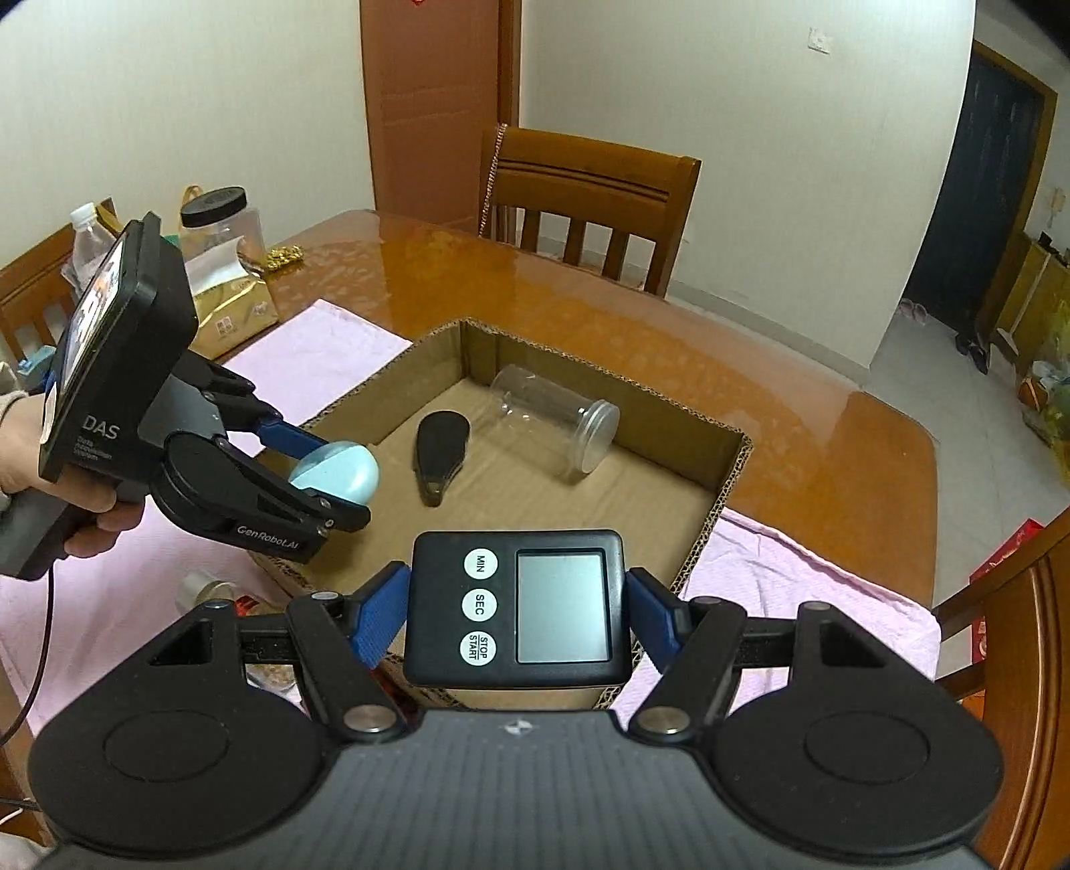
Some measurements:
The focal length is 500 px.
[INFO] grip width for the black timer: 0.055 metres
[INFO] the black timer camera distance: 0.119 metres
